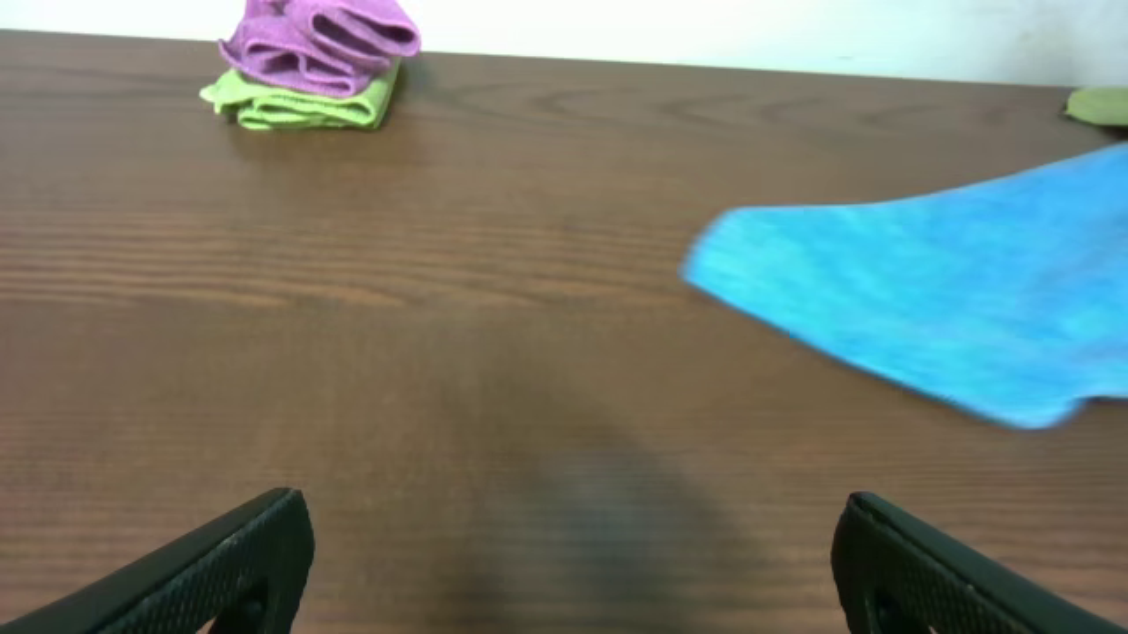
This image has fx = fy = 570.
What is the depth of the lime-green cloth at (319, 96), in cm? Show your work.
True span: about 12.5 cm
Edges: (212, 103), (390, 93)
Apparent span = sqrt((390 - 212)^2 + (103 - 93)^2) = 178 px
Distance = focal length * true span / apparent span = 570 * 12.5 / 178 = 40.0 cm
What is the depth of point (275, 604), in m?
0.085
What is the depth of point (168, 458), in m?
0.240
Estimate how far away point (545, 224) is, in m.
0.376
